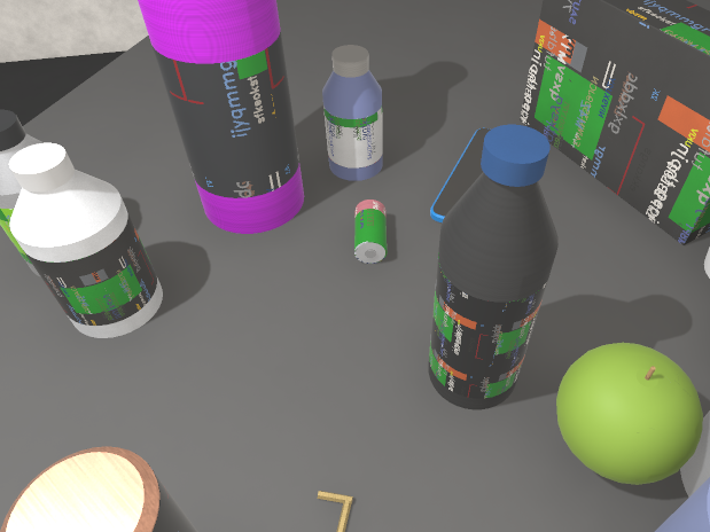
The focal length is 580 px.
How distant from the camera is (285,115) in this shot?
0.44 m

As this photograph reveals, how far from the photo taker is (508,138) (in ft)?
0.85

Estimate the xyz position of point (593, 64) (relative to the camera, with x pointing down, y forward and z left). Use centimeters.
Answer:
(-17.4, 47.9, -20.6)

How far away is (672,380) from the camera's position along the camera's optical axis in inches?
11.87

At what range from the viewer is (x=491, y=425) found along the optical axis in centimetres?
36.8

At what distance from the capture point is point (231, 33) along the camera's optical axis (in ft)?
1.22

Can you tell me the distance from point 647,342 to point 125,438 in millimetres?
361

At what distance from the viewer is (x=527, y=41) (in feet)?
2.34

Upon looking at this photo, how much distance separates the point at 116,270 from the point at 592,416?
0.31 m

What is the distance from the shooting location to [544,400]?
37.8 centimetres

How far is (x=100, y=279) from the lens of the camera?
0.39m

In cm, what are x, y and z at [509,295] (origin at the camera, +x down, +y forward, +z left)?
(1.5, 28.8, -7.9)

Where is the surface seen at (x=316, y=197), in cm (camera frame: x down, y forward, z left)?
(-6.2, 52.6, 3.4)

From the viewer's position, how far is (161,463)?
0.36 meters

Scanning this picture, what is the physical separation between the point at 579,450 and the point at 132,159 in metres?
0.47

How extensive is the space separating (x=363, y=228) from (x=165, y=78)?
176 mm
